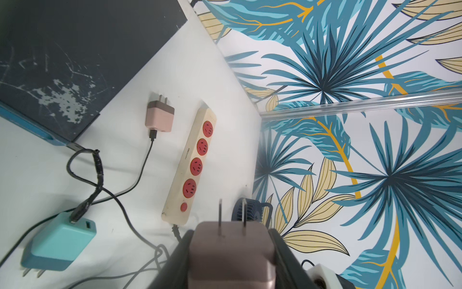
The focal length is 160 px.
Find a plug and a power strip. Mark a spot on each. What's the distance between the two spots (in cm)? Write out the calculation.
Plug: pixel (161, 112), depth: about 28.6 cm
Power strip: pixel (178, 203), depth: about 31.5 cm
Difference in the image plane: about 16.1 cm
Depth difference = 31.5 - 28.6 = 2.9 cm
Straight-line distance = sqrt(difference in the image plane^2 + depth difference^2) = sqrt(16.1^2 + 2.9^2) = 16.4 cm
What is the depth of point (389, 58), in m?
0.464
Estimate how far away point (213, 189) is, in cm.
45.8
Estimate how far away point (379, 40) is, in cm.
42.5
